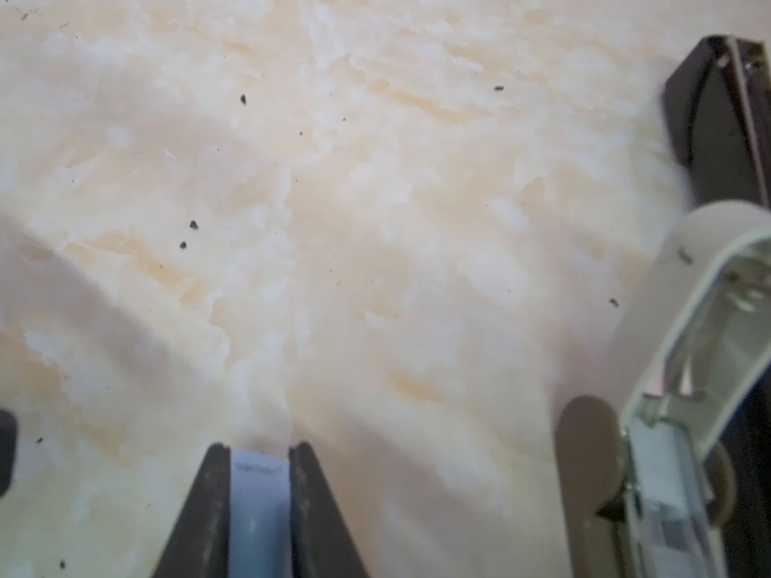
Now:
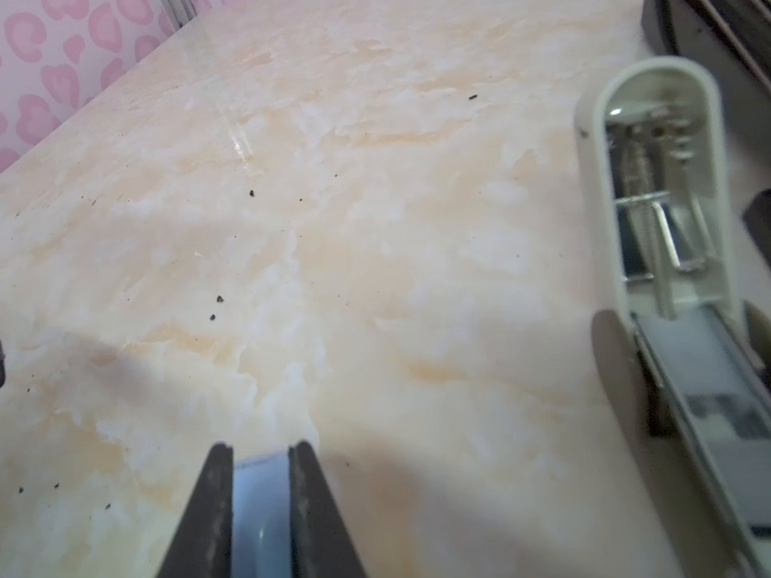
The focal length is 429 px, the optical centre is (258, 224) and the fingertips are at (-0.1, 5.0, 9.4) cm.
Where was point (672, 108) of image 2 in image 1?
[761, 262]
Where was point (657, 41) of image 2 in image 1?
[678, 114]
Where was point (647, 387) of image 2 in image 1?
[621, 484]
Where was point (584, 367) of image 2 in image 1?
[543, 422]
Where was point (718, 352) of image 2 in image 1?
[675, 468]
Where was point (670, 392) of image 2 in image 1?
[635, 493]
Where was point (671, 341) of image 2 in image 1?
[644, 447]
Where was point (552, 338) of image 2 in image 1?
[522, 385]
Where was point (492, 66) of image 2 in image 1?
[523, 59]
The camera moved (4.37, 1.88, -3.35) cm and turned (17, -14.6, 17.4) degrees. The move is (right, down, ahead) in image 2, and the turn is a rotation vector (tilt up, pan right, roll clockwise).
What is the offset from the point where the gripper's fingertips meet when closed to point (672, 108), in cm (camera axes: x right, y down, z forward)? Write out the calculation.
Same point in image 1: (761, 262)
Lens distortion: small
With the camera's turn undone = (761, 262) rotated by (-17, 14.6, -17.4) degrees = (1162, 187)
Disparity in x = 1162 − 672 = 490 px
Pixels from centre = 1162 − 258 = 904 px
Depth = (focal length × move right − pixels from centre × move ahead) / disparity = (429 × 4.37 − 904 × (-3.35)) / 490 = (1874.73 − (-3028.4)) / 490 = 4903.13 / 490 = 10.0 cm
Right of the camera = (x − centre x) × depth / focal length = (672 − 258) × 10.0 / 429 = 9.7 cm
Down from the camera = (y − centre y) × depth / focal length = (108 − 224) × 10.0 / 429 = -2.7 cm
From the fingertips = (right, down, depth) − fingertips = (9.7, -2.7, 10.0) − (-0.1, 5.0, 9.4) = (9.8, -7.7, 0.6) cm
Between the fingers? no
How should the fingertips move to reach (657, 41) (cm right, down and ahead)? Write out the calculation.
Same point in image 1: (678, 114)
Lens distortion: small
With the camera's turn undone = (678, 114) rotated by (-17, 14.6, -17.4) degrees = (854, 61)
Disparity in x = 854 − 657 = 197 px
Pixels from centre = 854 − 258 = 596 px
Depth = (focal length × move right − pixels from centre × move ahead) / disparity = (429 × 4.37 − 596 × (-3.35)) / 197 = (1874.73 − (-1996.6)) / 197 = 3871.33 / 197 = 19.7 cm
Right of the camera ≈ 18.4 cm
Down from the camera ≈ -7.9 cm
From the fingertips = (right, down, depth) − fingertips = (18.4, -7.9, 19.7) − (-0.1, 5.0, 9.4) = (18.5, -12.9, 10.3) cm
Between the fingers? no
